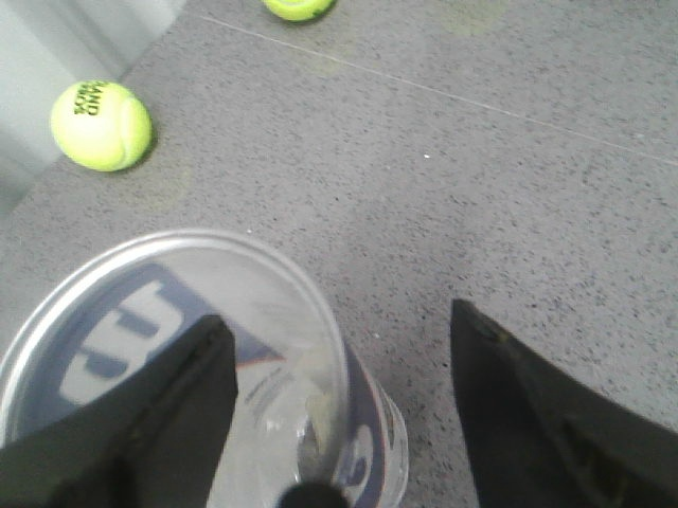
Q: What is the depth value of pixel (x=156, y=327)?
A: 13.6 cm.
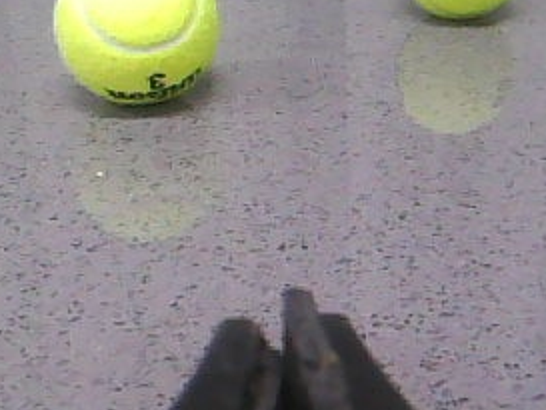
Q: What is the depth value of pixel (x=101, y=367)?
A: 25.6 cm.
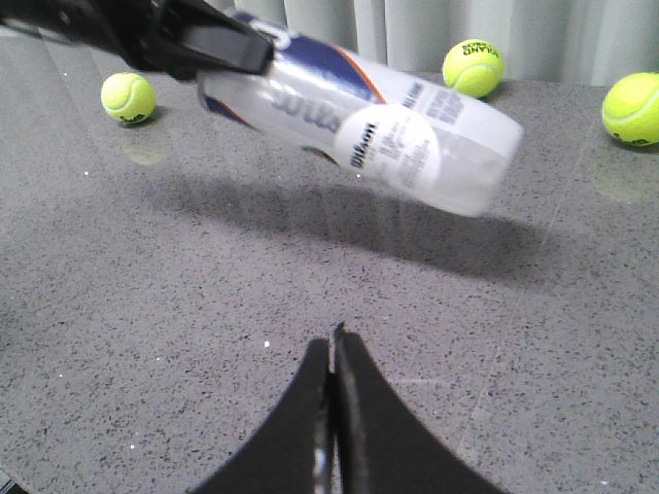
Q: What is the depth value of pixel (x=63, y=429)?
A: 33.2 cm.
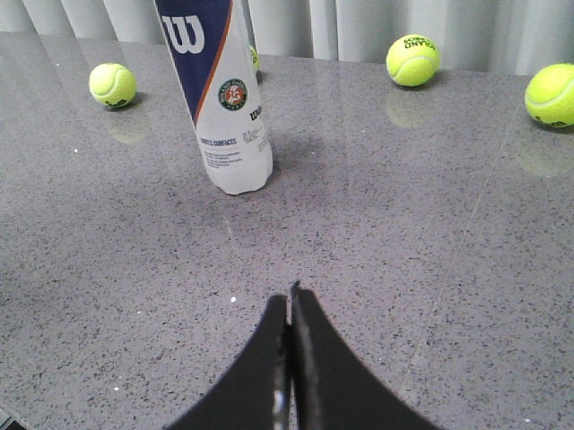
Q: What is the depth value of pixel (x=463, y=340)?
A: 30.8 cm.
